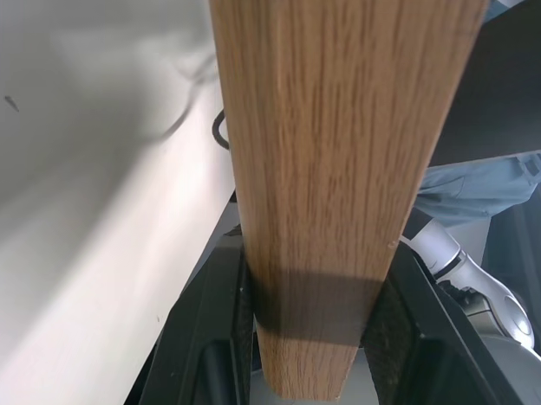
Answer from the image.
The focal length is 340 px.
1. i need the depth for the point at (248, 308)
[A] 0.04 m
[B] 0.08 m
[B]
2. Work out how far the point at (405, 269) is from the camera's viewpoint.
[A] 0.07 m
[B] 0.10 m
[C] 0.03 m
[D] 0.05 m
[A]
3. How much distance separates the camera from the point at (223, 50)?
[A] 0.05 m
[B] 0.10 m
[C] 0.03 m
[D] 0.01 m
[A]
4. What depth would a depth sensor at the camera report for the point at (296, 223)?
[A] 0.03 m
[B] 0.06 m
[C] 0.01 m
[B]
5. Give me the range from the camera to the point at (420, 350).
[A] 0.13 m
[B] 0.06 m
[B]
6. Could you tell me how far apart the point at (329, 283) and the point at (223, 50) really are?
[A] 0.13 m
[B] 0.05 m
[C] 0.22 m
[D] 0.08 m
[B]
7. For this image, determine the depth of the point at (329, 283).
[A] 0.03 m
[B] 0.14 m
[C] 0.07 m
[C]
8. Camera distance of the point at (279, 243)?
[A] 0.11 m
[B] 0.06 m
[B]
